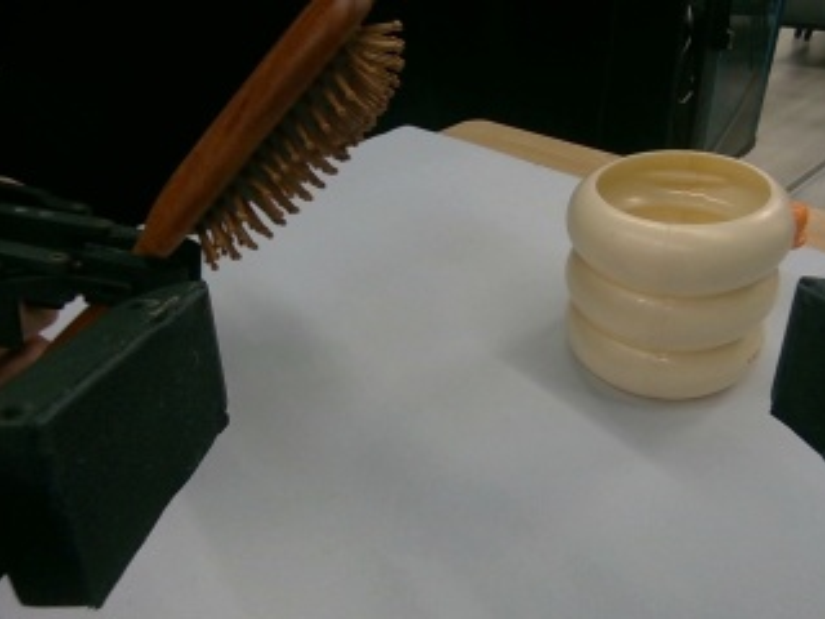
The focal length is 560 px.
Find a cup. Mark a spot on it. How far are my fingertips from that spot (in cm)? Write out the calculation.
Where the fingertips would meet: at (502, 341), depth: about 11.2 cm
Cup: at (671, 272), depth: about 23.9 cm
Ahead = object depth - fingertip depth = 23.9 - 11.2 = 12.7 cm
Right of the fingertips: about 8.2 cm
Down from the fingertips: about -2.2 cm
Total distance = sqrt(ahead^2 + right^2 + down^2) = sqrt(12.7^2 + 8.2^2 + (-2.2)^2) = 15.3 cm
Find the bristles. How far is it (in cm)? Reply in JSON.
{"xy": [300, 156], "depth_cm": 20.1}
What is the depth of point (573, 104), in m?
1.464
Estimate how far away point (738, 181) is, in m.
0.271
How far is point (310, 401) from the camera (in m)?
0.311
